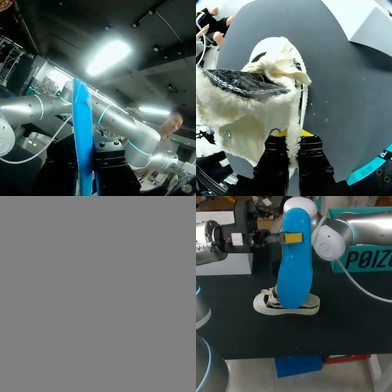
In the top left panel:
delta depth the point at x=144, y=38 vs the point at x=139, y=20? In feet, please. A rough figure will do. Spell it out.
One foot
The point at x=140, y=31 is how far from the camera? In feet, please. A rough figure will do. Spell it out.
Five feet
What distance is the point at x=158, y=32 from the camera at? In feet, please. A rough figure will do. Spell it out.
Five feet
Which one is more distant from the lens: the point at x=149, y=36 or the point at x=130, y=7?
The point at x=149, y=36
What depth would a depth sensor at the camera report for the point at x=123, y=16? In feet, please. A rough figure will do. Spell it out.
Five feet
